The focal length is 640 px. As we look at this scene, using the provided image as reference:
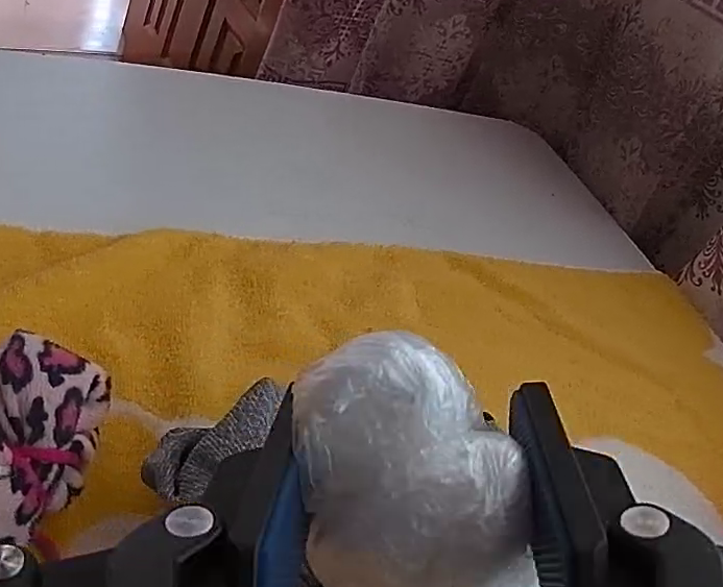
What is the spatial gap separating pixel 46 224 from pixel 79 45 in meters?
1.707

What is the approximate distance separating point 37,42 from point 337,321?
5.797 ft

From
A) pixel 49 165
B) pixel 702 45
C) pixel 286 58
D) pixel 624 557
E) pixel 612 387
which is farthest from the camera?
pixel 286 58

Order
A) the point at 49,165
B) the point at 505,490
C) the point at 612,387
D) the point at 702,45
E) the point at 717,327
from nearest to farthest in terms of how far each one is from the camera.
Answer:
1. the point at 505,490
2. the point at 49,165
3. the point at 612,387
4. the point at 702,45
5. the point at 717,327

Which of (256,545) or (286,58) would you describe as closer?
(256,545)

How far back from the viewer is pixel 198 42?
1.207 metres

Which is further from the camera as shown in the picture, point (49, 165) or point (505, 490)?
point (49, 165)

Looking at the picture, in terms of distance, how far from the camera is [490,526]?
92 millimetres

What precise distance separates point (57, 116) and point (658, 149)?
0.460m

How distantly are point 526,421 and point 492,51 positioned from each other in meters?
0.561

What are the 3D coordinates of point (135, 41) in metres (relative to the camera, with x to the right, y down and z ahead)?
(-0.608, -0.646, 1.520)

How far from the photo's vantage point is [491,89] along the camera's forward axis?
615 mm

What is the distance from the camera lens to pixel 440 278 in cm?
37.9

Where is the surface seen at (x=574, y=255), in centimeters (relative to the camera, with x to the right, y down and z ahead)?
(16.0, -2.7, 46.4)

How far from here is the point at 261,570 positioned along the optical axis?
75 millimetres

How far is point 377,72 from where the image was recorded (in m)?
0.615

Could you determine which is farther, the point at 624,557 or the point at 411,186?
the point at 411,186

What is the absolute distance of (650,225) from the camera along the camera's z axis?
540mm

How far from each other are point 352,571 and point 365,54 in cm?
59.8

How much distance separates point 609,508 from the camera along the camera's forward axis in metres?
0.081

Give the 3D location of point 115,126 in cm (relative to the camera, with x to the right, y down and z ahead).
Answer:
(-15.6, -10.1, 37.1)

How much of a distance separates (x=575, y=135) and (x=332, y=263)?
34.4cm

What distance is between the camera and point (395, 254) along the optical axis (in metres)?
0.379
